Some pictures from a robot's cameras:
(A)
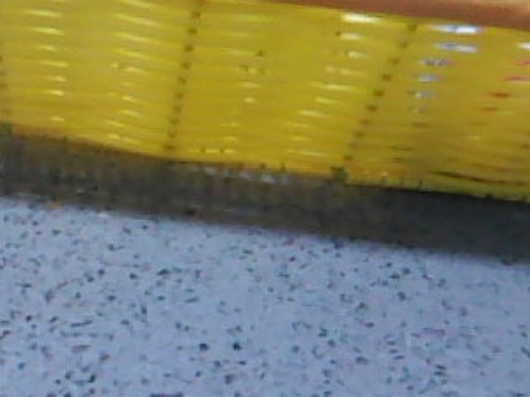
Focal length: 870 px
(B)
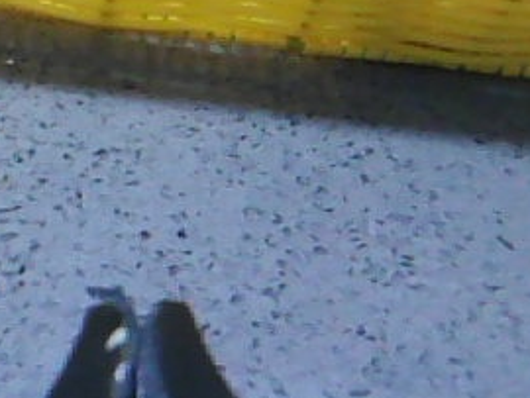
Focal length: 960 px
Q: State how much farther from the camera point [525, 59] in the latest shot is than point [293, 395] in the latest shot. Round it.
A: roughly 7 centimeters
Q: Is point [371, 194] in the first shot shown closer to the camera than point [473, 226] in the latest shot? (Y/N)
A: N
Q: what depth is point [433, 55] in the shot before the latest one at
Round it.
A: roughly 19 centimeters
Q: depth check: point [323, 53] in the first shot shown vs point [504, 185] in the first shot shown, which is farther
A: point [504, 185] in the first shot shown
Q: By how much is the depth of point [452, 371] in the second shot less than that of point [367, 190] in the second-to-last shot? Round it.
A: 7 centimeters
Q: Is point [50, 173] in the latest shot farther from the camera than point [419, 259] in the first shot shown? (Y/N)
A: N
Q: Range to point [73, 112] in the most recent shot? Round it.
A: roughly 21 centimeters
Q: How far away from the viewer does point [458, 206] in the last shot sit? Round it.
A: roughly 22 centimeters
